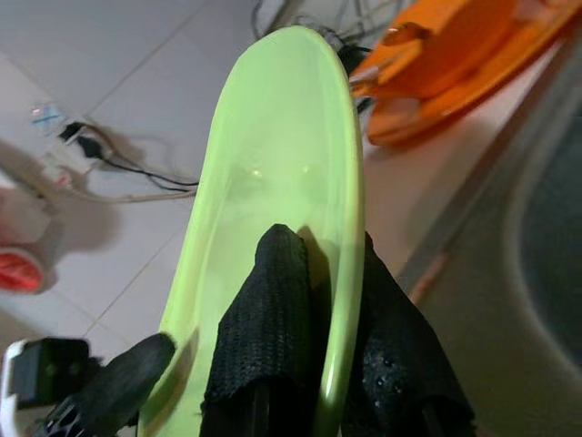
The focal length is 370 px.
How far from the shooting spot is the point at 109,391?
0.18 meters

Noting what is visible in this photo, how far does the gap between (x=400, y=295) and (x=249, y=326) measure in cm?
2.8

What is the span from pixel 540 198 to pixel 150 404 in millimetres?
232

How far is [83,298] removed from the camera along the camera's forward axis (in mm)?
717

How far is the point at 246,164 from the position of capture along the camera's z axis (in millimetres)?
189

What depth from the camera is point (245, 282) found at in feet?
0.24

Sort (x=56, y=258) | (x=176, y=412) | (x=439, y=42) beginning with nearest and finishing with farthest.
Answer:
(x=176, y=412), (x=439, y=42), (x=56, y=258)

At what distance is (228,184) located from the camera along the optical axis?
0.21 metres

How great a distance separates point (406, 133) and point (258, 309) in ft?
0.93

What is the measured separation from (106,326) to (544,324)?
77.4 centimetres

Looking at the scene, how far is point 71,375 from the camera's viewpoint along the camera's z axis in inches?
9.62

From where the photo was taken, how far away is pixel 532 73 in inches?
9.36

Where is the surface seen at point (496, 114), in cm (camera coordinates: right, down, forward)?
(13.7, -6.6, 23.7)

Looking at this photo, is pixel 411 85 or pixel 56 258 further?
pixel 56 258

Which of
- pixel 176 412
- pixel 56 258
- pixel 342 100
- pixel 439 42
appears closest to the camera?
pixel 342 100

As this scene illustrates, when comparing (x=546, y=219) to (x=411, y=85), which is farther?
(x=411, y=85)

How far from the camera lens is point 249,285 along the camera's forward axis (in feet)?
0.23

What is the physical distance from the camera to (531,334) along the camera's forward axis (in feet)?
0.46

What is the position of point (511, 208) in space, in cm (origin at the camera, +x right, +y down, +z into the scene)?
(11.1, -0.3, 17.9)

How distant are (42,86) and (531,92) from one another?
0.76 metres

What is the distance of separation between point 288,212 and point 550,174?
0.487 feet

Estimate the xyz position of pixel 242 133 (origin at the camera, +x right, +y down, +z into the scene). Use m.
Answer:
(-0.024, -0.042, 0.191)

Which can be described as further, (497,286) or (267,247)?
(497,286)
